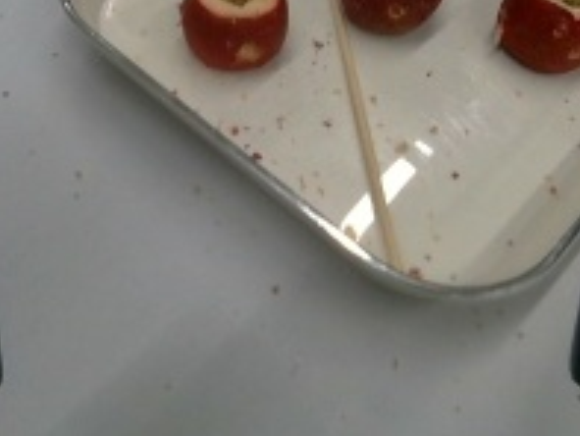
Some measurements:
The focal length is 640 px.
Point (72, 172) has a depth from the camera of 15.9 centimeters.
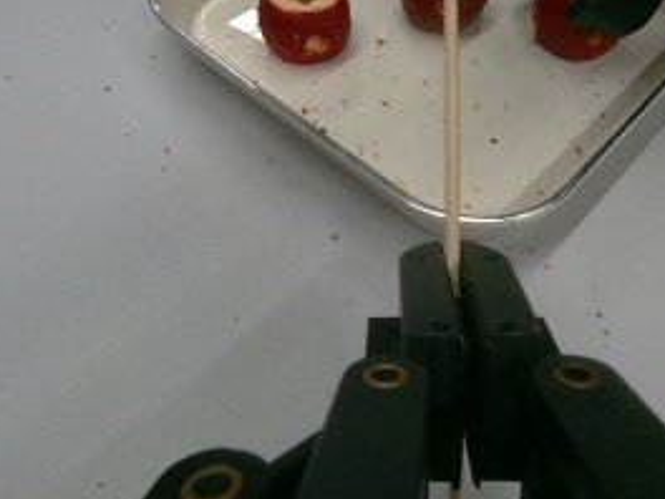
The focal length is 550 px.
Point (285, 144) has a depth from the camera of 16.6 centimeters.
